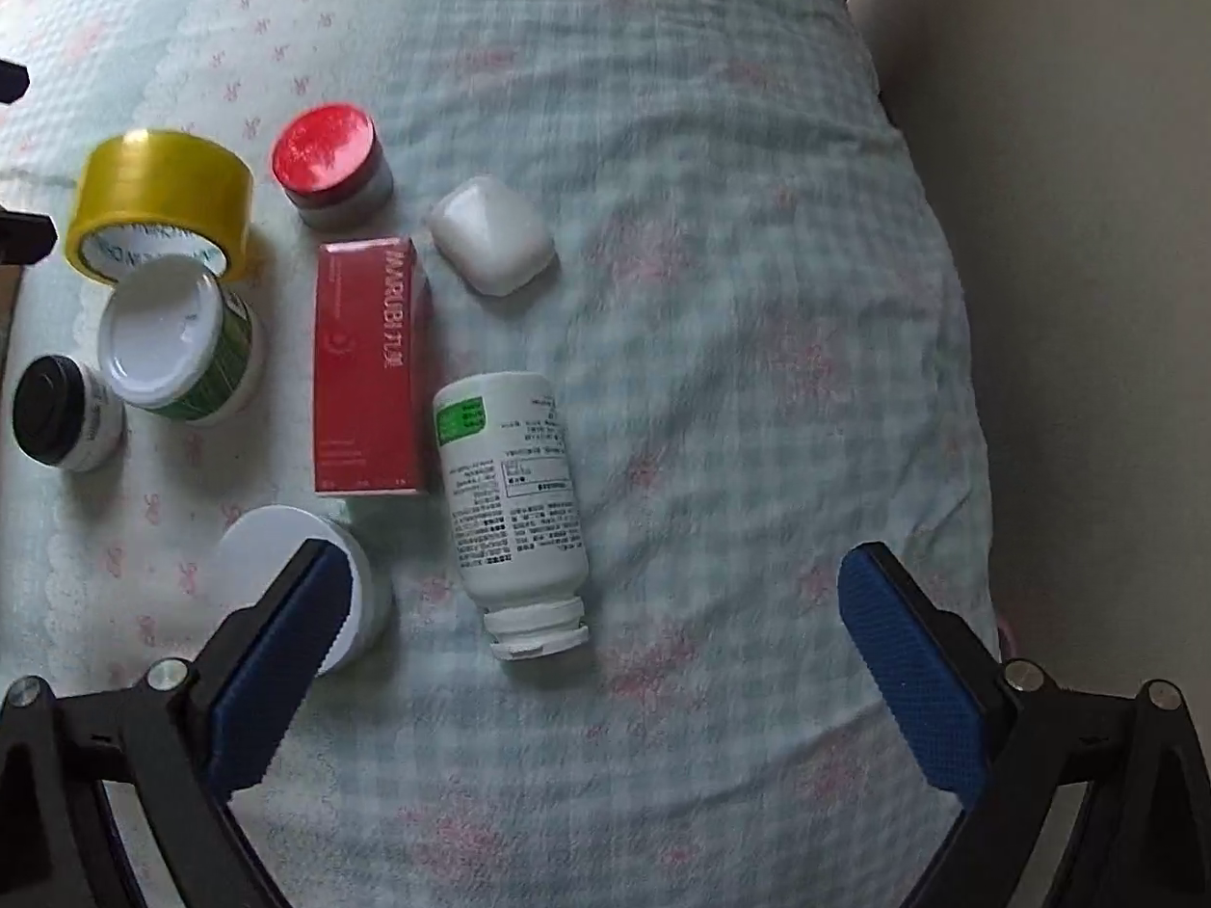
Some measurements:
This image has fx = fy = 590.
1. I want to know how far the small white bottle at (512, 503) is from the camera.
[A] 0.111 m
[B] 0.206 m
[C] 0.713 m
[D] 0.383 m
[B]
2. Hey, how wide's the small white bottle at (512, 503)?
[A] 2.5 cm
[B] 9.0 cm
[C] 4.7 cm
[C]
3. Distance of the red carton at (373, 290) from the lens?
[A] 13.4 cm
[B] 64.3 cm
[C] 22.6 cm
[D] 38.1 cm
[C]
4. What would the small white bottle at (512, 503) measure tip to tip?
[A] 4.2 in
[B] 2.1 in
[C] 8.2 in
[A]
